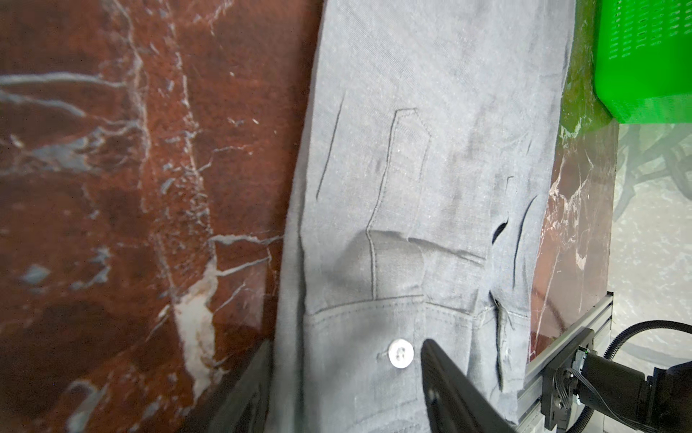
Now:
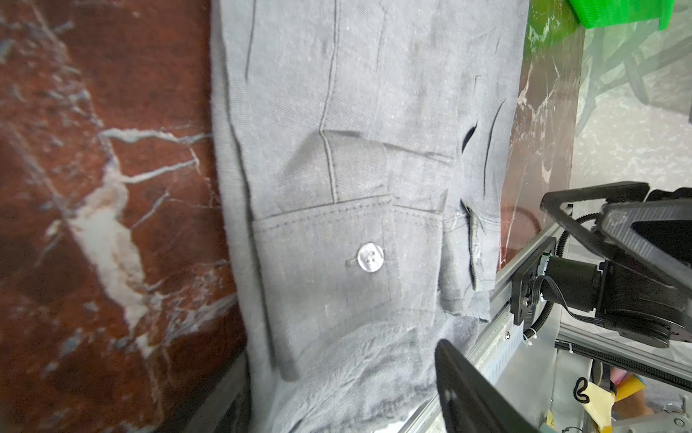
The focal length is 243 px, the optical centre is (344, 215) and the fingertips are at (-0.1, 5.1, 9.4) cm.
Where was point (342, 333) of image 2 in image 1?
[367, 426]
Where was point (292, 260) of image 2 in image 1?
[332, 353]
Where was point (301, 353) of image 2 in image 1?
out of view
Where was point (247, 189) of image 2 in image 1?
[304, 288]
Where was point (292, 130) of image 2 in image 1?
[344, 231]
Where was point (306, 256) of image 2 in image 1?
[344, 348]
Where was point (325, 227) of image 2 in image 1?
[362, 322]
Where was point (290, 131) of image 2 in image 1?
[342, 232]
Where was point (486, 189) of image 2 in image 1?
[515, 280]
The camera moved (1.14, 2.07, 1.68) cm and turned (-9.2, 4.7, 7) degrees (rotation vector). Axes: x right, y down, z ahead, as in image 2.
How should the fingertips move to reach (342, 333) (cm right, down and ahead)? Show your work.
Match in image 1: (367, 426)
Lens distortion: small, but non-square pixels can throw off triangulation
Depth ≈ 10.2 cm
Right of the camera ≈ -0.1 cm
Down from the camera ≈ 4.6 cm
From the fingertips = (right, down, depth) − fingertips = (-0.1, 4.6, 10.2) − (-0.1, 5.1, 9.4) = (0.0, -0.5, 0.8) cm
Between the fingers? maybe
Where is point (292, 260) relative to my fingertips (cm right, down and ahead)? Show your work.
Match in image 1: (332, 353)
Lens distortion: small, but non-square pixels can throw off triangulation
Depth ≈ 8.8 cm
Right of the camera = (x − centre x) × depth ÷ focal length = (292 − 344) × 8.8 ÷ 243 = -1.9 cm
Down from the camera = (y − centre y) × depth ÷ focal length = (260 − 215) × 8.8 ÷ 243 = 1.6 cm
From the fingertips = (right, down, depth) − fingertips = (-1.9, 1.6, 8.8) − (-0.1, 5.1, 9.4) = (-1.8, -3.5, -0.6) cm
Between the fingers? no
